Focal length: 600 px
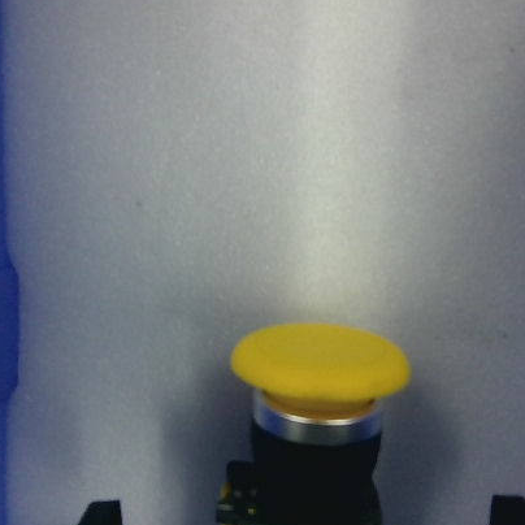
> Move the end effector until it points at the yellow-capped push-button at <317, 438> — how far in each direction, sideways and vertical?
right by 0.1 centimeters, up by 3.1 centimeters
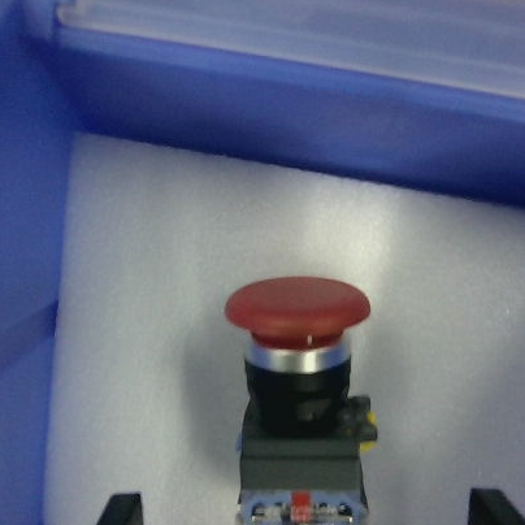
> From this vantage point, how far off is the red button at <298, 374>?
15.7 centimeters
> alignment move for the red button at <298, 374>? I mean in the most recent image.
left by 0.1 centimeters, up by 3.7 centimeters
